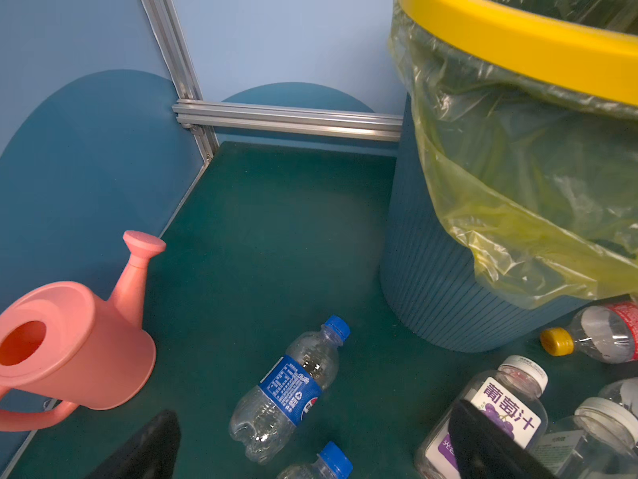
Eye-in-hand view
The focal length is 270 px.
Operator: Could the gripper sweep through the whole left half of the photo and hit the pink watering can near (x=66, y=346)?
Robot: Yes
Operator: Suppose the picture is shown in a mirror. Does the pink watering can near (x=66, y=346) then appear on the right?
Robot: Yes
